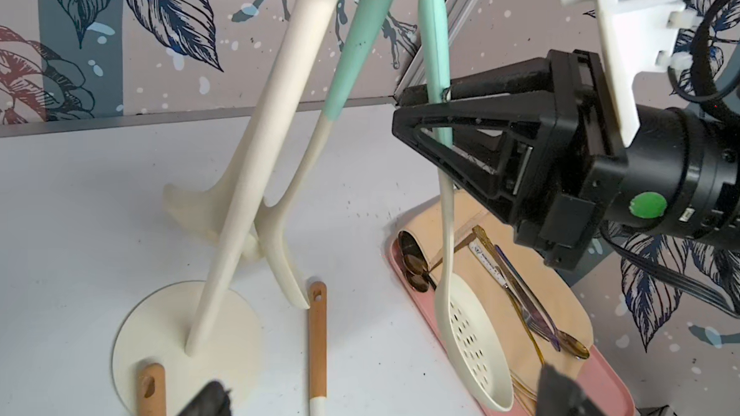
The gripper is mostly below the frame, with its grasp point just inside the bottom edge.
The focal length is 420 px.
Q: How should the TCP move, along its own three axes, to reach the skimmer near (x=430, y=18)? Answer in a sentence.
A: Move the gripper 22 mm to the right, 52 mm up and 147 mm forward.
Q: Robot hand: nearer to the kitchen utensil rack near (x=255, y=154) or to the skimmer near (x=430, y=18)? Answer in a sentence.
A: Out of the kitchen utensil rack near (x=255, y=154) and the skimmer near (x=430, y=18), the TCP is closer to the skimmer.
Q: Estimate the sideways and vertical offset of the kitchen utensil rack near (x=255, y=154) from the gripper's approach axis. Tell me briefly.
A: You'd move 80 mm to the left and 29 mm down.
